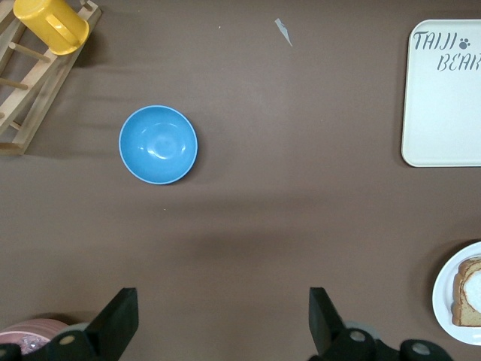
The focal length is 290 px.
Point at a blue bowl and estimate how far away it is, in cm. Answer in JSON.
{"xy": [158, 144], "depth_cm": 54.1}
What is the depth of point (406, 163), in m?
0.565
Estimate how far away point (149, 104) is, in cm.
54.4
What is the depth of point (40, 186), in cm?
56.2
